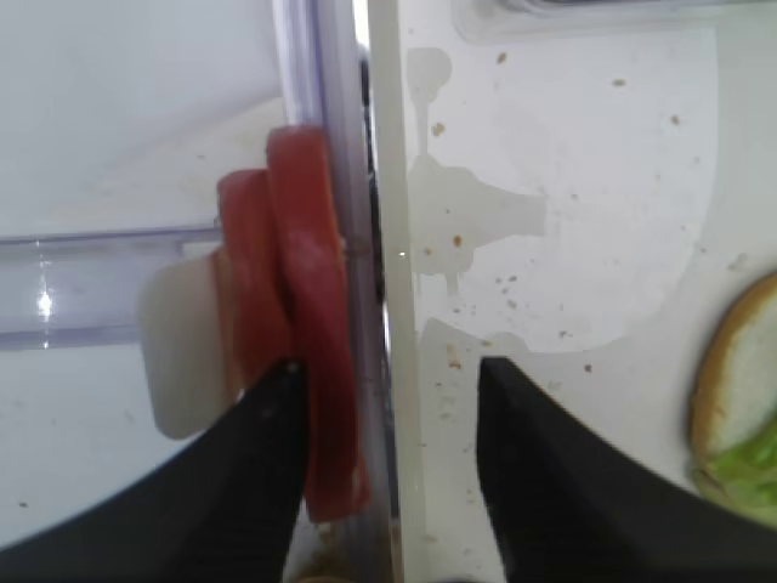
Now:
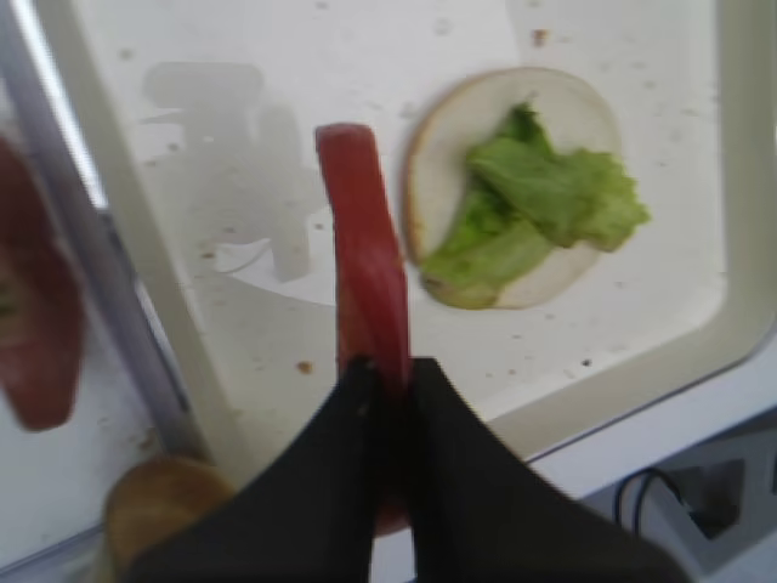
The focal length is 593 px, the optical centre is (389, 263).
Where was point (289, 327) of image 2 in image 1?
hidden
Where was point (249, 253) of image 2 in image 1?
hidden
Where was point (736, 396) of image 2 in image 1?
out of view
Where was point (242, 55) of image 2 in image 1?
[577, 166]
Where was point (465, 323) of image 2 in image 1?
hidden
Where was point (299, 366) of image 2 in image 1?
hidden
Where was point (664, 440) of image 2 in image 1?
out of view
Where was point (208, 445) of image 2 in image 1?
[388, 561]
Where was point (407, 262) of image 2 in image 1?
[679, 439]
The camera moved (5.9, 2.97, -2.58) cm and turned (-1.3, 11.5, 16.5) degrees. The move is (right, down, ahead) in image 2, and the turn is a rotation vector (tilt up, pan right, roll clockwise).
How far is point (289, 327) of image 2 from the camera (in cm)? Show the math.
Match in image 1: hidden, so can't triangulate
Estimated depth ≈ 23.5 cm
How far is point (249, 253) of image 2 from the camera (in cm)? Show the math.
Match in image 1: hidden, so can't triangulate
Estimated depth ≈ 22.3 cm
